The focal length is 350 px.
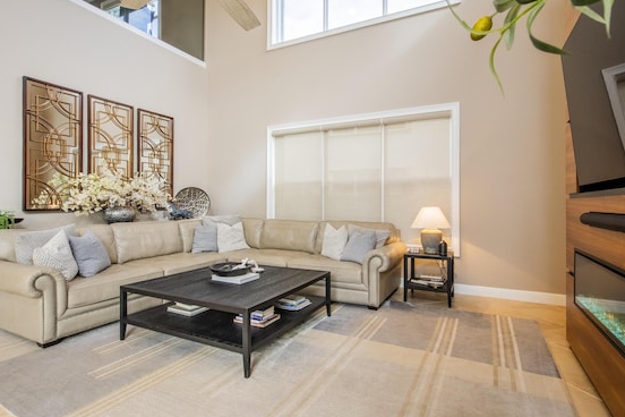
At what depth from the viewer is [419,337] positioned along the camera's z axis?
9.13 feet

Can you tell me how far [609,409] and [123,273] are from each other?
3.45 metres

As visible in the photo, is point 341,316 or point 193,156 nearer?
point 341,316

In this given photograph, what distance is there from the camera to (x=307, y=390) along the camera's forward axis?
6.61 ft

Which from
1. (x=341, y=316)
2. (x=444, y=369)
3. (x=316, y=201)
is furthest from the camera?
(x=316, y=201)

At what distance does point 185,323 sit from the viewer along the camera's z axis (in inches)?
101

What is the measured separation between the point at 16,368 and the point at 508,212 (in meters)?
4.46

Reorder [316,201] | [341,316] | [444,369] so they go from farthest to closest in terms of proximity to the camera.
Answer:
[316,201], [341,316], [444,369]

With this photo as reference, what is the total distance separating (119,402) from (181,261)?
1901 millimetres

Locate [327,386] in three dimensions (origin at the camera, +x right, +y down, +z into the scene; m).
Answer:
(0.09, 1.03, 2.06)

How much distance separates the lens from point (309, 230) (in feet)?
14.4

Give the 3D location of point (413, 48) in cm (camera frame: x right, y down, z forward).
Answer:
(125, -198, 425)

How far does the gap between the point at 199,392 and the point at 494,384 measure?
171cm

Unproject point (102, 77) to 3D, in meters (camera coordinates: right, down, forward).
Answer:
(-2.58, -1.61, 4.22)

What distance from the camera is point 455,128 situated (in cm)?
404

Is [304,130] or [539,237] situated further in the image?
[304,130]

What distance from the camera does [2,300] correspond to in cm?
273

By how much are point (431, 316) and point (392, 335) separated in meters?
0.66

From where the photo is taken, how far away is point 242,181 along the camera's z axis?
5518 millimetres

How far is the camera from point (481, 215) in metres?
3.97

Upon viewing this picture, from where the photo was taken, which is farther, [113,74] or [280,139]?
[280,139]

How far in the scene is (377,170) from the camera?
15.0ft

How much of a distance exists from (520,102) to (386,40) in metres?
1.76
